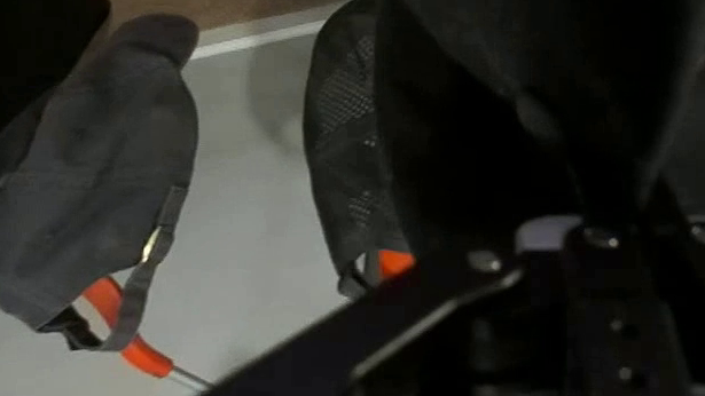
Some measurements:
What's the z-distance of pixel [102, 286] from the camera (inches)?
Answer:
Close to 23.1 in.
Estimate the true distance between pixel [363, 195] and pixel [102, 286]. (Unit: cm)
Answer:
Around 20.8 cm, point to point.
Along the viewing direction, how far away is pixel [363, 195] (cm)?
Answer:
48.2 cm or so.
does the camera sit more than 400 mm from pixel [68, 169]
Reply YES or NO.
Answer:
YES
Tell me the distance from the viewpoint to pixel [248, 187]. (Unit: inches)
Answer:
51.4 in or so.
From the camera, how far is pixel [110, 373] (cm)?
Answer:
Approximately 111.2 cm.
